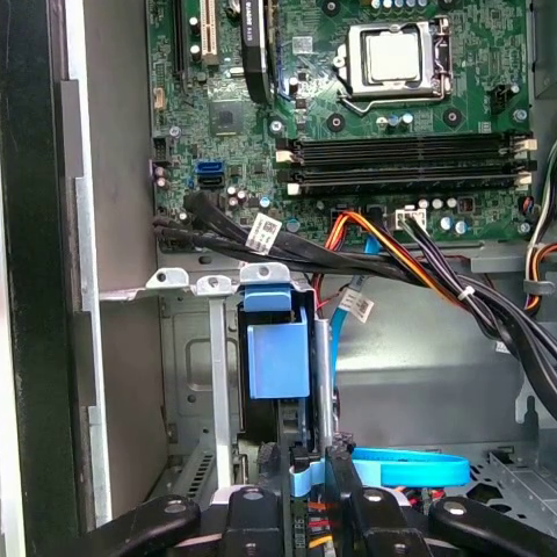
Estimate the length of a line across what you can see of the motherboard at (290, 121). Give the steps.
True span ≈ 24.2 cm
Edge pixels: (152, 121), (528, 121)
Span in the image = 528 − 152 = 376 px
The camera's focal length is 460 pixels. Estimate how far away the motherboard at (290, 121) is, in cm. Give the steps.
Depth = focal length × true span / span in the image = 460 × 24.2 / 376 = 29.6 cm
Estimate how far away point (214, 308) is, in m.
0.164
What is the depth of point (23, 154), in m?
0.144
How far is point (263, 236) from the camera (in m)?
0.229
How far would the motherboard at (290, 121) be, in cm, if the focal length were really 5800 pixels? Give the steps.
Depth = focal length × true span / span in the image = 5800 × 24.2 / 376 = 373.3 cm
